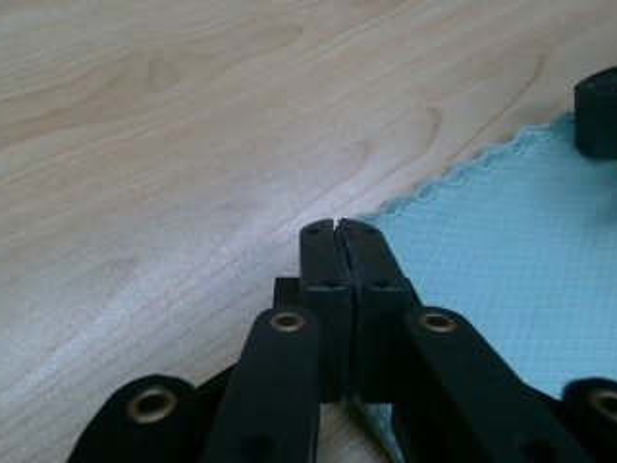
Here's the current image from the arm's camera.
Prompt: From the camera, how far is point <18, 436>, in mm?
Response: 89 mm

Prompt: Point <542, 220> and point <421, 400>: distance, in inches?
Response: 3.2 in

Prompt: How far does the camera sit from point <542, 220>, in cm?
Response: 12.1 cm

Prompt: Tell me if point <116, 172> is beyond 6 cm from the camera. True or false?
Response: true

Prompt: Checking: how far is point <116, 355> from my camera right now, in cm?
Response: 9.9 cm

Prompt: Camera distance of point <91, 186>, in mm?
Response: 117 mm

